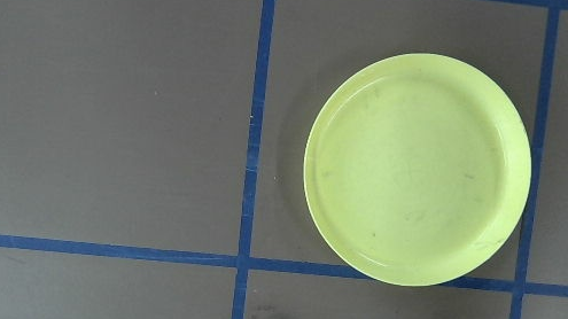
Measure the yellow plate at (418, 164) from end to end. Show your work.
Actual span ≈ 18.6 cm
Edge pixels: (417, 54), (417, 285)
Apparent span = 285 − 54 = 231 px
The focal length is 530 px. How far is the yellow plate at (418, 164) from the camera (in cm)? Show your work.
Depth = focal length × actual span / apparent span = 530 × 18.6 / 231 = 42.7 cm
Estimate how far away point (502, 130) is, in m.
0.432
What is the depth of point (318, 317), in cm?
44.9
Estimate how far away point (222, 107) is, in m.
0.432
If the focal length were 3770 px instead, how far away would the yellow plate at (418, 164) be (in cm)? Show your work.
Depth = focal length × actual span / apparent span = 3770 × 18.6 / 231 = 303.6 cm
